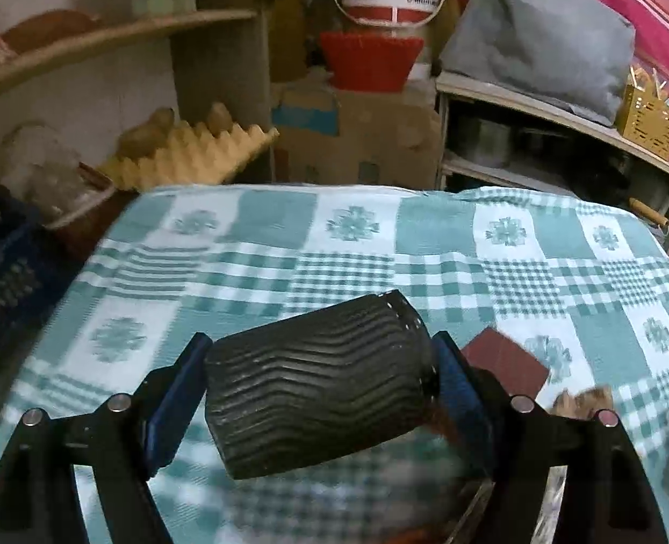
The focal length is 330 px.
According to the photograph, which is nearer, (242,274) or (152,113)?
(242,274)

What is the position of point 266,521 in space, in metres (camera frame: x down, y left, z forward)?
(0.126, 0.032, 0.130)

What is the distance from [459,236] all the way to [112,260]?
0.33m

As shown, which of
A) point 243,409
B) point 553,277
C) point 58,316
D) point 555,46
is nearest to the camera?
point 243,409

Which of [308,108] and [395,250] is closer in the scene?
[395,250]

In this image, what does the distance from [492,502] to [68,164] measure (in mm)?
577

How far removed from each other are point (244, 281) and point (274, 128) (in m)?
0.50

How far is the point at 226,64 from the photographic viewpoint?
569 millimetres

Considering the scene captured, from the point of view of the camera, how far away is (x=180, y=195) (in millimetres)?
341

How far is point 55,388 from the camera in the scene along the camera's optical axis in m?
0.17

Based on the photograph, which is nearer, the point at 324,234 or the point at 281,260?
the point at 281,260

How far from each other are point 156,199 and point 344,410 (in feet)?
1.13

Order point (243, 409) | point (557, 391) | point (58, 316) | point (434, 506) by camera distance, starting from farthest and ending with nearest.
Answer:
point (58, 316) > point (557, 391) > point (434, 506) > point (243, 409)

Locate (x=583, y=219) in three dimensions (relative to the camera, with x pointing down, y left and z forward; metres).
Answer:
(-0.060, -0.312, 0.324)

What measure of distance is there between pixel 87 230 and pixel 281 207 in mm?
276

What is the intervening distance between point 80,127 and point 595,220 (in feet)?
2.79

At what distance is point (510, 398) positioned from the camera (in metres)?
0.07

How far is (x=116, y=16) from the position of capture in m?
0.30

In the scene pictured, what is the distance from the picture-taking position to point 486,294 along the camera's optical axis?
0.24 meters

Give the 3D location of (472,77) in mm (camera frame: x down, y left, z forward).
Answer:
(-499, -366, 703)

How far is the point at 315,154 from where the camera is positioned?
66.6 centimetres

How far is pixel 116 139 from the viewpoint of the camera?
540 millimetres

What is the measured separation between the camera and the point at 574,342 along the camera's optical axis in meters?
0.21
